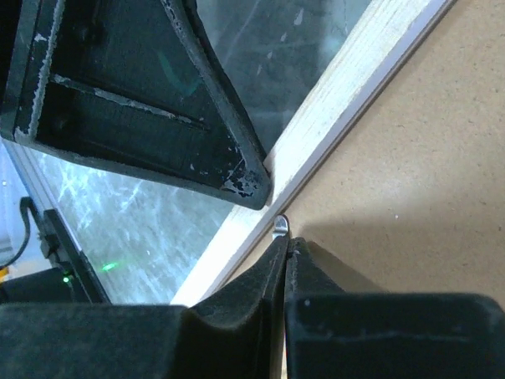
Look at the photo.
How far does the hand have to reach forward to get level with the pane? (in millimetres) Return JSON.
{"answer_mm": 81}
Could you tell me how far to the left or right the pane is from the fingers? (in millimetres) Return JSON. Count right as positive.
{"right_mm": -117}
